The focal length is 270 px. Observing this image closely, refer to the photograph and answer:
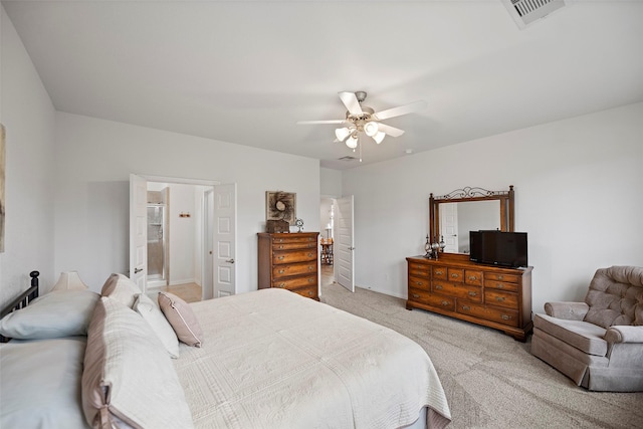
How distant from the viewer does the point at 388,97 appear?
2.70 m

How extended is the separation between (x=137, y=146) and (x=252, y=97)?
1.96 m

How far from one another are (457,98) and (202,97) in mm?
2607

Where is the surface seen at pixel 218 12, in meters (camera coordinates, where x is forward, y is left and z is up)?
(1.63, 0.62, 1.21)

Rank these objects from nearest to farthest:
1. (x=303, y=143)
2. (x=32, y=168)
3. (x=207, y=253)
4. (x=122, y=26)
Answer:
1. (x=122, y=26)
2. (x=32, y=168)
3. (x=303, y=143)
4. (x=207, y=253)

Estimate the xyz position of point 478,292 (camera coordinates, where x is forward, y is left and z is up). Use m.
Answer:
(3.70, -2.15, -1.07)

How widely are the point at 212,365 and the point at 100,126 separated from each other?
134 inches

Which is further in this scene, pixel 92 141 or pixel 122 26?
pixel 92 141

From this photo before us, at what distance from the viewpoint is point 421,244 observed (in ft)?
16.1

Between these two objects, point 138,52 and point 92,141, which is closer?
point 138,52

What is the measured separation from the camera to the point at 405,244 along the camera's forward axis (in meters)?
5.19

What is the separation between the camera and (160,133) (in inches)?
148

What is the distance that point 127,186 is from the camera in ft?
11.5

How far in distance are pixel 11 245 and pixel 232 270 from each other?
2518mm

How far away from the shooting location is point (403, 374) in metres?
1.56

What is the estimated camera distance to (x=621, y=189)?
3088 millimetres

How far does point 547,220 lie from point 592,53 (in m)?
2.21

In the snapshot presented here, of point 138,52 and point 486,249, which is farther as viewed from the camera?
point 486,249

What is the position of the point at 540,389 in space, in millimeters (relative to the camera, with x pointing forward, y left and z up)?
(2352, -1894, -1515)

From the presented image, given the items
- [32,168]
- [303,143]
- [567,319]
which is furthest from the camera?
[303,143]

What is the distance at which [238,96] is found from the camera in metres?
2.72

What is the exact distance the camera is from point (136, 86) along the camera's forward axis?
2529 mm

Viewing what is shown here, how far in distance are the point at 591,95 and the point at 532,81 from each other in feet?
2.92
